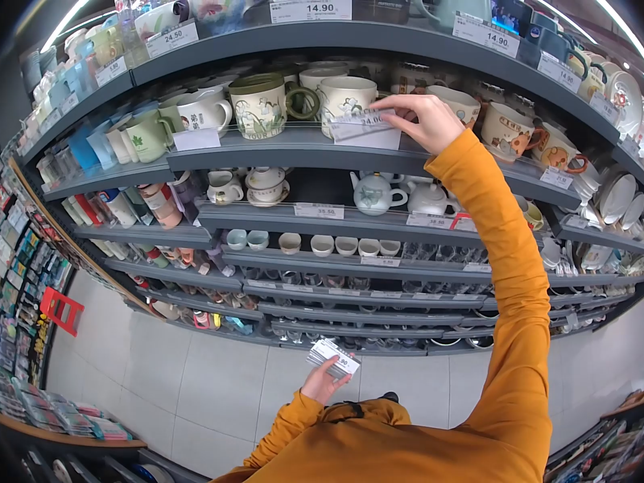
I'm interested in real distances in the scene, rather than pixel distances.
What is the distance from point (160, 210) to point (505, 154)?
34.17 inches

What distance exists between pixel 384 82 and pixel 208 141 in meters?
0.449

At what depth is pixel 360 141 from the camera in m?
0.360

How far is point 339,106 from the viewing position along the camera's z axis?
320 mm

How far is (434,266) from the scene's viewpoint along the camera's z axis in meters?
0.627

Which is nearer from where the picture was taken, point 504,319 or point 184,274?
point 504,319

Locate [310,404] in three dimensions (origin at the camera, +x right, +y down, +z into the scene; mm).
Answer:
(-23, 302, 386)

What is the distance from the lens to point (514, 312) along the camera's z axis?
0.833ft

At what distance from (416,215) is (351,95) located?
0.898ft

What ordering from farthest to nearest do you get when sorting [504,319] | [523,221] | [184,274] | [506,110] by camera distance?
[184,274] → [506,110] → [504,319] → [523,221]

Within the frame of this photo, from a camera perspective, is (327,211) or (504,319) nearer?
(504,319)

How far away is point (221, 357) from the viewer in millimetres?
1399

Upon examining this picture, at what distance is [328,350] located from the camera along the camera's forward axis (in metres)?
0.483

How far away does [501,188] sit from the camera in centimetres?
24.0

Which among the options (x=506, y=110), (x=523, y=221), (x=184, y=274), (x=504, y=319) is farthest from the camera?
(x=184, y=274)

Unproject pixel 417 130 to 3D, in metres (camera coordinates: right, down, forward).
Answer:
(0.123, -0.145, 0.280)

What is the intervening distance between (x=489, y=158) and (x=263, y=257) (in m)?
0.587

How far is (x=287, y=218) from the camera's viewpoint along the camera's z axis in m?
0.524

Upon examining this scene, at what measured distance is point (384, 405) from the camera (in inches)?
21.56

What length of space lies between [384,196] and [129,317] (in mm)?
2301

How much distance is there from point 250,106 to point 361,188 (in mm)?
262

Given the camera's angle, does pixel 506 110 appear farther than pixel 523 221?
Yes

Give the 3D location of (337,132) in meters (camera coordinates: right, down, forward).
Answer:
(0.023, -0.165, 0.347)
